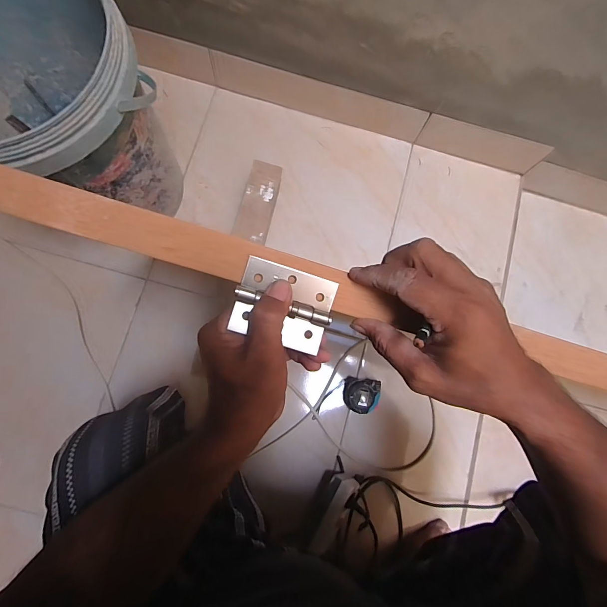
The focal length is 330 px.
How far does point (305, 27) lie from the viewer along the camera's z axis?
2.054 feet

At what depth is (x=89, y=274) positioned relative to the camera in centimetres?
71.8

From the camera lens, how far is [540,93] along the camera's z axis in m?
0.633

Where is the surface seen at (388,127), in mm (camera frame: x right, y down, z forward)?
(214, -443, 841)

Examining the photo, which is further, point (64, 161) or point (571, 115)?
point (571, 115)

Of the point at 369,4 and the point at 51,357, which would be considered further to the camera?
the point at 51,357

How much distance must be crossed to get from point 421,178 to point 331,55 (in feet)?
1.088

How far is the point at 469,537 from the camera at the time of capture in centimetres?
41.8

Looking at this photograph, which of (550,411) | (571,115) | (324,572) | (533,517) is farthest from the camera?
(571,115)

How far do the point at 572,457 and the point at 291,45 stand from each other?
799 mm

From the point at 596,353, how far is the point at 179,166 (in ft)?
2.638

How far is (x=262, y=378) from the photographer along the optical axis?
0.246m

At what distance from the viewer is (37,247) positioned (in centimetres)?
71.7

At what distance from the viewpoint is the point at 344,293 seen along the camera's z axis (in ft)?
0.899

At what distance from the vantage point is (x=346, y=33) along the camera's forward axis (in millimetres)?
611

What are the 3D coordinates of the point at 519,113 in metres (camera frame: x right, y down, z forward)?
(0.445, -0.391, 0.687)

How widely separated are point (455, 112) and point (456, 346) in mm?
699

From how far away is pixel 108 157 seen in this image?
0.484 m

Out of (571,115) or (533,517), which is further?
(571,115)

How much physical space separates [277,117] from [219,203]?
26.3 cm

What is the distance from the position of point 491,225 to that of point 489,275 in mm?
122

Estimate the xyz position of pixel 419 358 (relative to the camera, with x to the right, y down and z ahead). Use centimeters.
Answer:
(8.5, 4.0, 24.5)

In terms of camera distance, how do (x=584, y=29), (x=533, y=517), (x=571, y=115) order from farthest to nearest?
(x=571, y=115) > (x=584, y=29) > (x=533, y=517)
